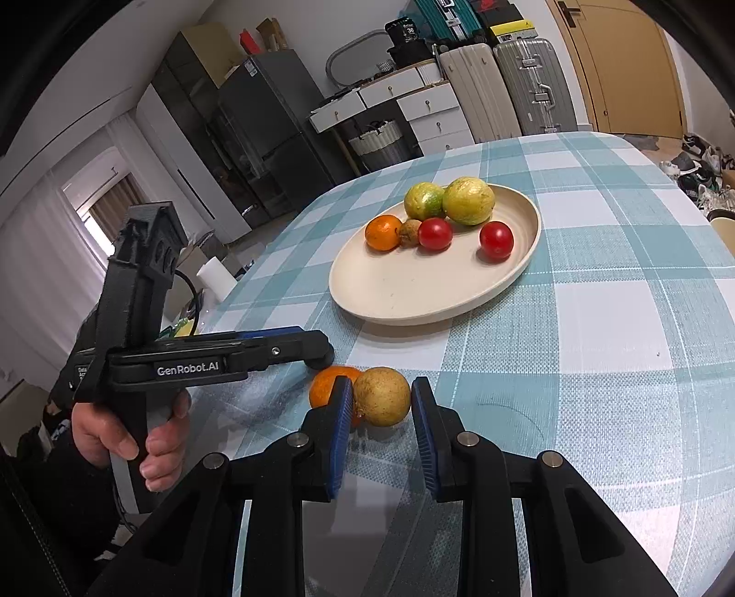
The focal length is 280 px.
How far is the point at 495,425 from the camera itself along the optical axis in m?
0.132

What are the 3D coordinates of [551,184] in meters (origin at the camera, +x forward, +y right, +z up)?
(0.257, 0.198, 0.154)

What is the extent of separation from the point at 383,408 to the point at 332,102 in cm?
193.6

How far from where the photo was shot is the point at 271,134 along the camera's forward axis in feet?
5.548

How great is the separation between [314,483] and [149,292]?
0.505 feet

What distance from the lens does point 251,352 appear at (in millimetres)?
144

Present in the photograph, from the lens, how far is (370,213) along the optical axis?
0.404m

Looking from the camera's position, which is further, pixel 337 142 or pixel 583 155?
pixel 337 142

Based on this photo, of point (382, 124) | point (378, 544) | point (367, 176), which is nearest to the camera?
point (378, 544)

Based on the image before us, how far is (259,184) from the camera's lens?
2.279 m

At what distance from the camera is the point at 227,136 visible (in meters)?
1.881

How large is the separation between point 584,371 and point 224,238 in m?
3.695

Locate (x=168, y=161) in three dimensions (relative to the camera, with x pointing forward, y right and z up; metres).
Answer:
(2.187, -2.457, 1.809)

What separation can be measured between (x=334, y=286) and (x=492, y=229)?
0.141 m

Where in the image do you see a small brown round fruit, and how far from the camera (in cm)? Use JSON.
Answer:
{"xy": [381, 396], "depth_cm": 11.6}

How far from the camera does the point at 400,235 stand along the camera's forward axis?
27.0 cm

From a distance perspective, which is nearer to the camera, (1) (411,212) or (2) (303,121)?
(1) (411,212)

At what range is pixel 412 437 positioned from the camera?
5.86 inches
